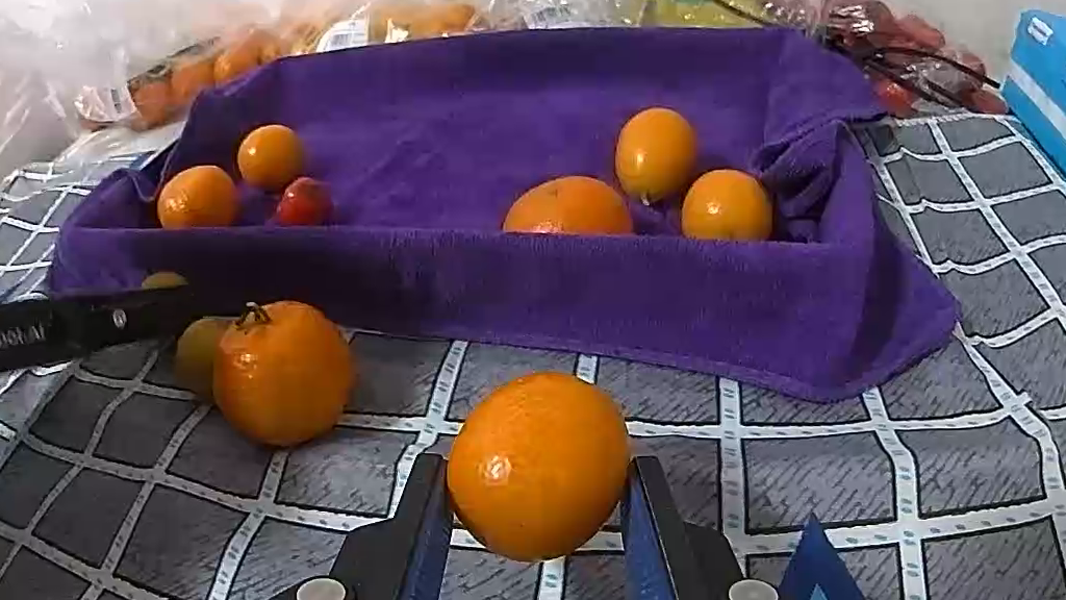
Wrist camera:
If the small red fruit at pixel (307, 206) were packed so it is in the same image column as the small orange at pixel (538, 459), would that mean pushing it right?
yes
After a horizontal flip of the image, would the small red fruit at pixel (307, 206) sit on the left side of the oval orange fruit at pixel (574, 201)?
no
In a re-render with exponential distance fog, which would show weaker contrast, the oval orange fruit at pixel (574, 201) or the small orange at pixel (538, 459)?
the oval orange fruit
